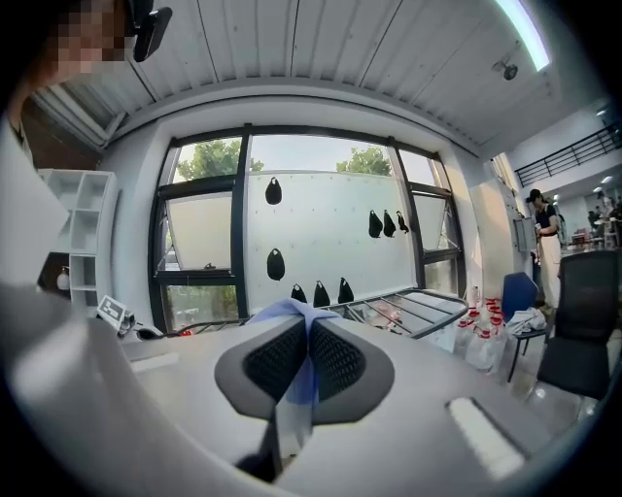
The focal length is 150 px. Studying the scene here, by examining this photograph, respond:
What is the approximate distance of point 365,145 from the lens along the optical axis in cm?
151.3

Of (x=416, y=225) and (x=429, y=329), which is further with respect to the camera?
(x=416, y=225)

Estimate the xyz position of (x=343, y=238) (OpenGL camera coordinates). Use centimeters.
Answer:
(29.5, 4.2, -130.8)

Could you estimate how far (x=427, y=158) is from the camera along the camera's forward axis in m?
1.703

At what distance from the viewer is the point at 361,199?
4.546 feet

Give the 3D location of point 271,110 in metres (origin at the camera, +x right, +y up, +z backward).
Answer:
(-0.376, 1.275, -1.100)

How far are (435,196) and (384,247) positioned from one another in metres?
1.175

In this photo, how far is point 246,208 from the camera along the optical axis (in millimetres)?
1186

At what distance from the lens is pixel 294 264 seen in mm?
1218

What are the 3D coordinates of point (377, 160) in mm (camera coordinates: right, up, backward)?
(778, 963, -1503)

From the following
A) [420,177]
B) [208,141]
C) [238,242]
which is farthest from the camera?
[420,177]

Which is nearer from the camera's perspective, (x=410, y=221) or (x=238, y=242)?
(x=238, y=242)

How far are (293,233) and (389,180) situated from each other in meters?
1.236

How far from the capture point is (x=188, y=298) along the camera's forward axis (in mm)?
1079

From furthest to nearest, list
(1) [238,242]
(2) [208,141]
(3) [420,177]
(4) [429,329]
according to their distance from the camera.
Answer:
(3) [420,177], (2) [208,141], (1) [238,242], (4) [429,329]

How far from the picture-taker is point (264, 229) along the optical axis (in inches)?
47.92

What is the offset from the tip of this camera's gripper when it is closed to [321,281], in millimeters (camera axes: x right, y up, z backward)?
(95, -282, -1124)

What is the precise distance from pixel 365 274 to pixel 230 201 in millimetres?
1419

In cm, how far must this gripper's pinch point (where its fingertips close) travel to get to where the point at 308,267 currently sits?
113.5

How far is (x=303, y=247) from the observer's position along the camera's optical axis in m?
1.247

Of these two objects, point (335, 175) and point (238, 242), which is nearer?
point (238, 242)

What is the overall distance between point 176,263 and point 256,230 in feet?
3.197

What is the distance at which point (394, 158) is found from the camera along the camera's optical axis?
58.38 inches

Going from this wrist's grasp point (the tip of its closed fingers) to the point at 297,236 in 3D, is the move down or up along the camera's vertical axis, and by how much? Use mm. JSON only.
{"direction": "up", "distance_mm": 109}

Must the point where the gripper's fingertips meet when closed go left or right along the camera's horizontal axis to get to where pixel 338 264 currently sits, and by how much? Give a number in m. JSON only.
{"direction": "right", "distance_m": 0.252}

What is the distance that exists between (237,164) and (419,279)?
7.090 ft

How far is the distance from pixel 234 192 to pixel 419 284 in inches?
77.63
